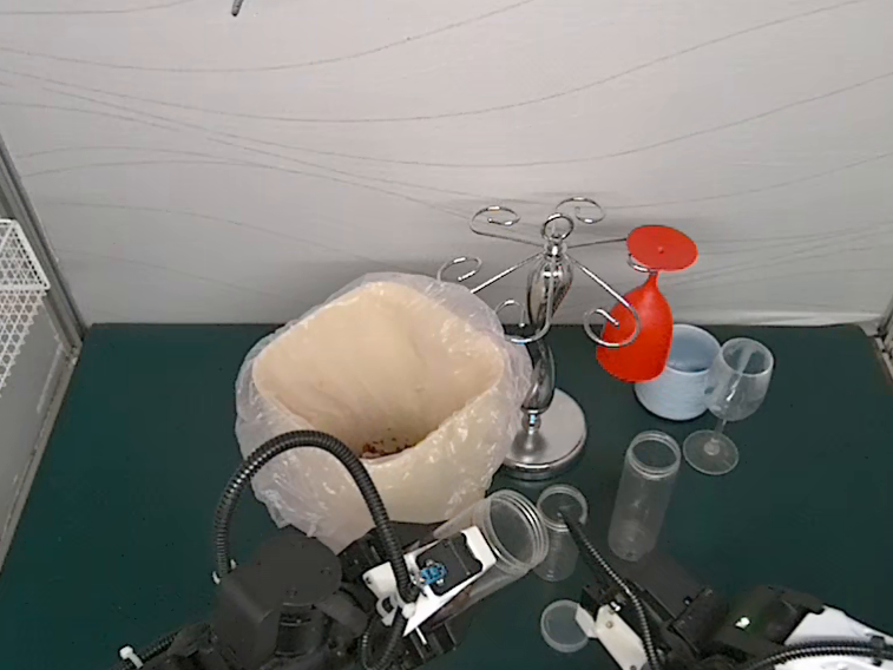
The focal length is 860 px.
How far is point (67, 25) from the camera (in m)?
0.933
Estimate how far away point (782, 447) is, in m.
1.102
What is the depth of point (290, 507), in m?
0.788
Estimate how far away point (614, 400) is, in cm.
115.5
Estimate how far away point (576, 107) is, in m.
1.001
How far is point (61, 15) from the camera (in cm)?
92.4
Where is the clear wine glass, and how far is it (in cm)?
(740, 383), 99.6 cm
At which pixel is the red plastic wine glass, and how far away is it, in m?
(625, 352), 1.028 m
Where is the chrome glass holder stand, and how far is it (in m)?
(550, 435), 1.125 m
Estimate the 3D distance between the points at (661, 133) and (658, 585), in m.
0.583
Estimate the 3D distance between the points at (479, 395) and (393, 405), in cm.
23.1
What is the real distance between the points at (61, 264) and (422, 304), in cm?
59.3
